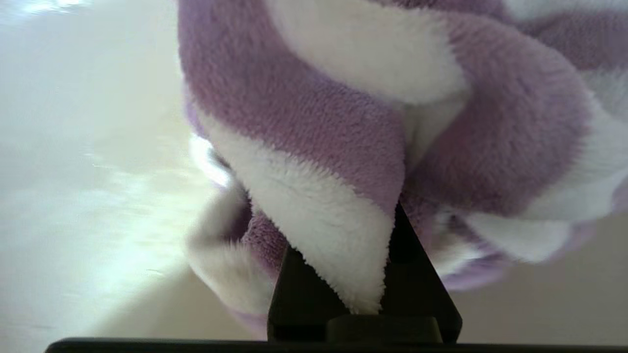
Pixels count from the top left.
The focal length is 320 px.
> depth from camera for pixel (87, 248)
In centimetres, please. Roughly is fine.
19 cm
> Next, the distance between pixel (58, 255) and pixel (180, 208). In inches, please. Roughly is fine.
3 in
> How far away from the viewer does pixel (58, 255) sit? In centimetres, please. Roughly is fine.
19 cm
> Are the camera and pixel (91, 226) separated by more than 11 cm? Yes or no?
Yes
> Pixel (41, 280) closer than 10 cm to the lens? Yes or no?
No
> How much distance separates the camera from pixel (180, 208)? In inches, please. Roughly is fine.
8 in
